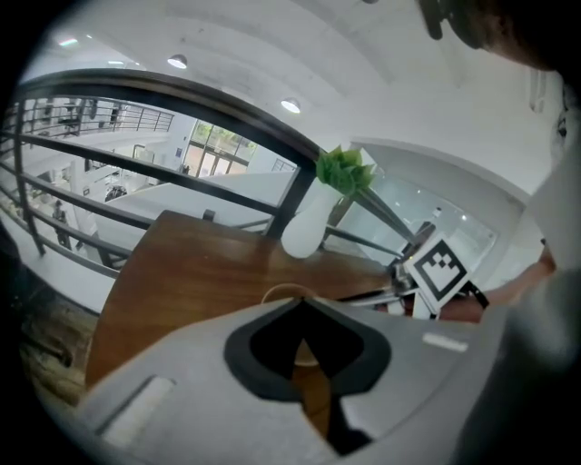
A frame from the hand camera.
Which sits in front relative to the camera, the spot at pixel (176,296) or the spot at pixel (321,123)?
The spot at pixel (176,296)
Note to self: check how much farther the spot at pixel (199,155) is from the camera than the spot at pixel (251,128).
About 5.219 metres
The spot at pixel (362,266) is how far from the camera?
About 0.561 metres
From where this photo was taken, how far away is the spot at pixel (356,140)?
About 2.621 metres
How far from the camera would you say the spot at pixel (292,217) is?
About 0.479 metres
